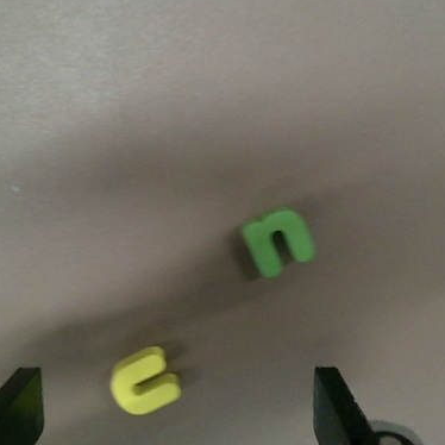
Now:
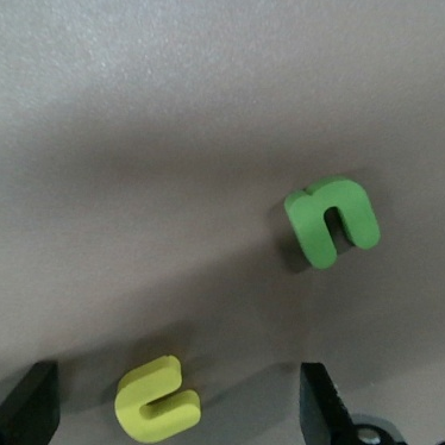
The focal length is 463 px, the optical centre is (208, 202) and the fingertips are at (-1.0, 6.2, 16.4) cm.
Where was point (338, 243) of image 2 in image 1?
[283, 257]
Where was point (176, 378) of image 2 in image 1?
[160, 363]
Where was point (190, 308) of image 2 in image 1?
[170, 307]
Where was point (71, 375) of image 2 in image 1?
[71, 355]
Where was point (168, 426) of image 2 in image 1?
[153, 401]
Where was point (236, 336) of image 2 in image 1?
[206, 329]
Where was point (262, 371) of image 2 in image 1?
[228, 358]
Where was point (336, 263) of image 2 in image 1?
[281, 273]
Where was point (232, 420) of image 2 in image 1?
[207, 397]
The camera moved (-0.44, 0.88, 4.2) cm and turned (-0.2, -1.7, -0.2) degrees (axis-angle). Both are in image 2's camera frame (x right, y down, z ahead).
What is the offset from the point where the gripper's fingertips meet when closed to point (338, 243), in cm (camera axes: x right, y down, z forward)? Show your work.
Same point in image 1: (283, 257)
Lens distortion: small
With the camera's turn undone = (283, 257) rotated by (0.2, 1.7, 0.2) degrees = (297, 256)
Parallax in x = 297 - 338 = -41 px
Pixels from centre = 297 - 208 = 89 px
Depth = (focal length · move right - pixels from centre · move ahead) / parallax = (463 · (-0.44) - 89 · 4.2) / (-41) = (-203.72 - 373.8) / (-41) = -577.52 / (-41) = 14.1 cm
Right of the camera = (x - centre x) · depth / focal length = (338 - 208) · 14.1 / 463 = 4.0 cm
Down from the camera = (y - centre y) · depth / focal length = (243 - 202) · 14.1 / 463 = 1.2 cm
Offset = (right, down, depth) - fingertips = (4.0, 1.2, 14.1) - (-1.0, 6.2, 16.4) = (5.0, -5.0, -2.3) cm
If I closed now, would that point be between the fingertips? no
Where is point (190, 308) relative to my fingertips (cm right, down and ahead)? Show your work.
Same point in image 1: (170, 307)
Lens distortion: small
With the camera's turn undone = (170, 307) rotated by (0.2, 1.7, 0.2) degrees = (183, 305)
Parallax in x = 183 - 190 = -7 px, too small to triangulate
Depth by eye ≈ 14.4 cm
Right of the camera = (x - centre x) · depth / focal length = (190 - 208) · 14.4 / 463 = -0.6 cm
Down from the camera = (y - centre y) · depth / focal length = (308 - 202) · 14.4 / 463 = 3.3 cm
Offset = (right, down, depth) - fingertips = (-0.6, 3.3, 14.4) - (-1.0, 6.2, 16.4) = (0.4, -2.9, -2.0) cm
If I closed now, would that point be between the fingertips? no
